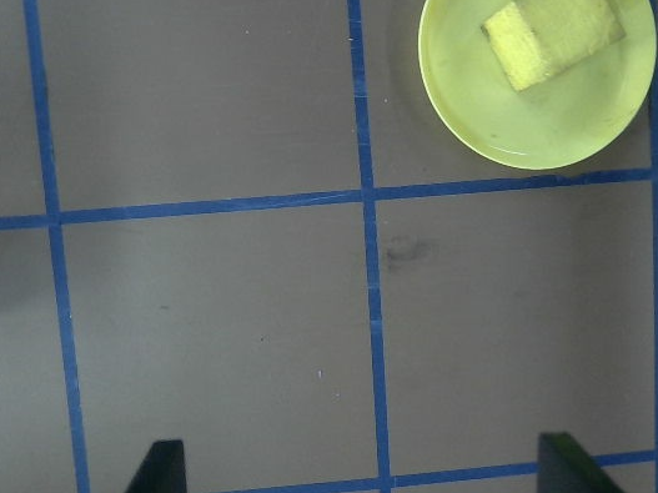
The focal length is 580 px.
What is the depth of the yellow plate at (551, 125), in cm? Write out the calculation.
Real size ≈ 18.4 cm
Edges: (418, 52), (654, 52)
Apparent size = 654 − 418 = 236 px
Depth = focal length × real size / apparent size = 580 × 18.4 / 236 = 45.2 cm
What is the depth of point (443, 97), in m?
0.448
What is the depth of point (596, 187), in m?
0.467
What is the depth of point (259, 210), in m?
0.452
